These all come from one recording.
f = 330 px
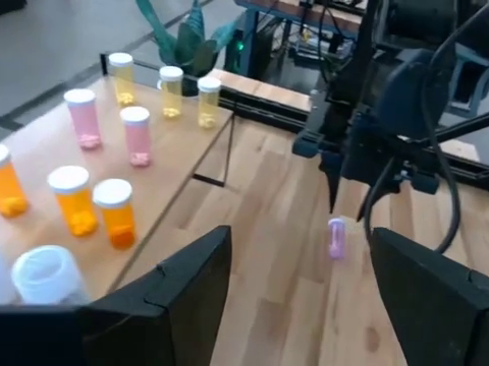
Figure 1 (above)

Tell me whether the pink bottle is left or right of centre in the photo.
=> left
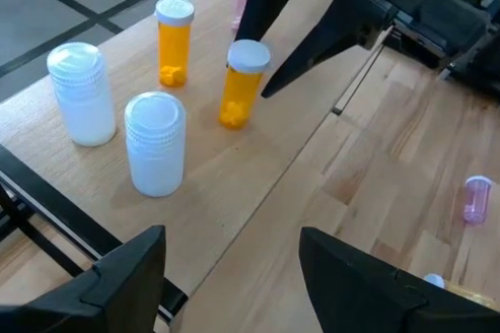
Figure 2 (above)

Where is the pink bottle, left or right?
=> right
